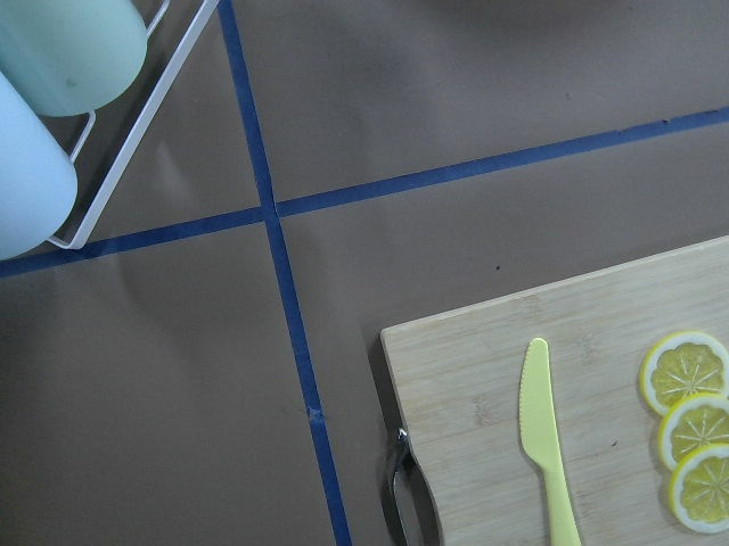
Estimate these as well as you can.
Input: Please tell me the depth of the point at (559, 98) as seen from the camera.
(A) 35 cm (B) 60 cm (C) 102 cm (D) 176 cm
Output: A
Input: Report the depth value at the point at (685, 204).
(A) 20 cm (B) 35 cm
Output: B
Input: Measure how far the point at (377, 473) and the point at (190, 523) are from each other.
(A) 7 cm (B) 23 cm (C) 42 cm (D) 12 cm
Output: D
